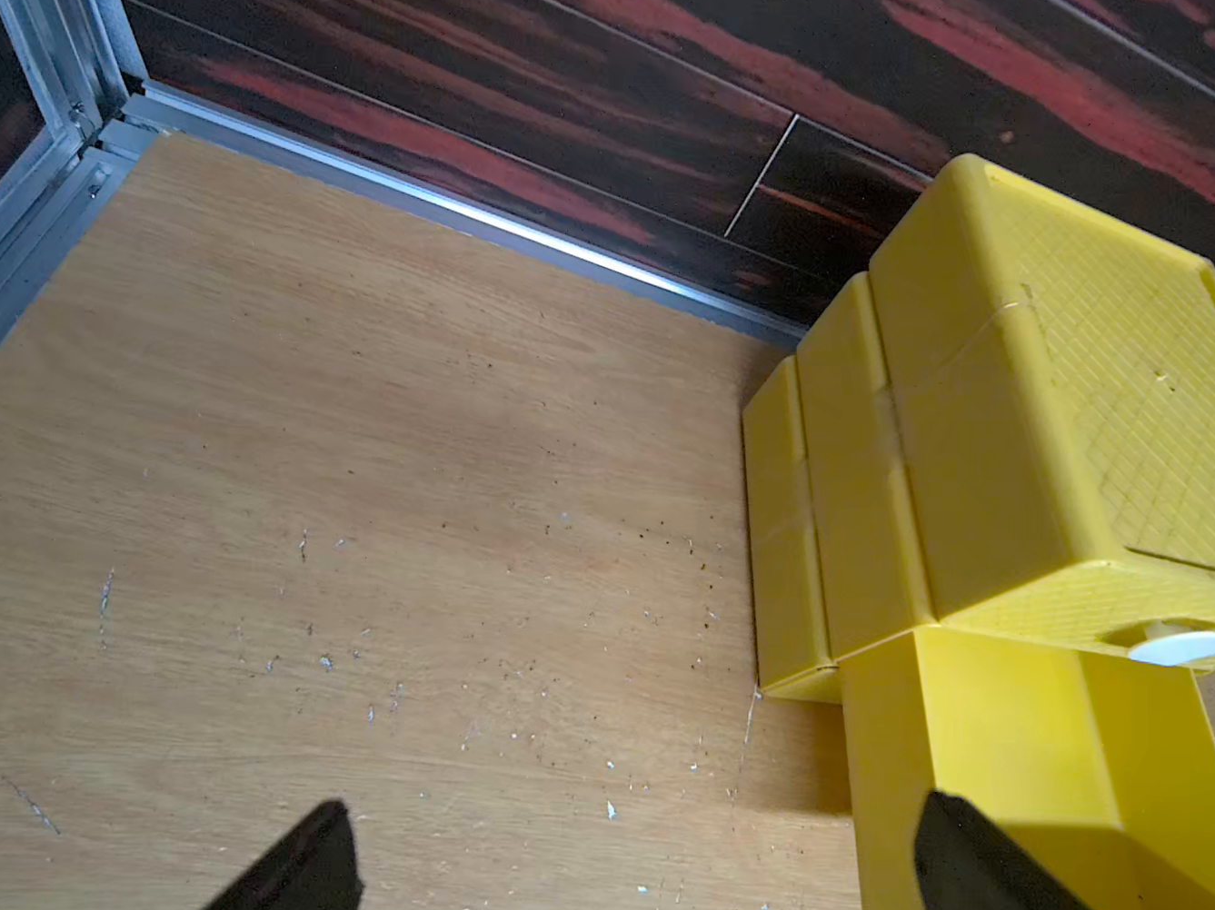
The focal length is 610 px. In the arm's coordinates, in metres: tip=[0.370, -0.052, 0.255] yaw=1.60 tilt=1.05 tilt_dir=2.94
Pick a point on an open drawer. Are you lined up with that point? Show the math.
Open drawer: pixel (1059, 780)
Spot straight below the gripper: (445, 858)
Gap right in the image ≈ 0.317 m
Gap up in the image ≈ 0.035 m
Image right, in the arm's axes = (cos(yaw), sin(yaw)) = (cos(1.60), sin(1.60)) = (-0.029, 1.000)
Image up, in the arm's axes = (-sin(yaw), cos(yaw)) = (-1.000, -0.029)
Move = gap right · image right + gap up · image up = 0.317 · (-0.029, 1.000) + 0.035 · (-1.000, -0.029) = (-0.044, 0.316) m
Goal = tip + move = (0.370, -0.052) + (-0.044, 0.316) = (0.326, 0.264) m
Distance to move = √((-0.044)² + 0.316²) = 0.319 m
Lined up (within 0.02 m)? 0.319 ≥ 0.02, so no
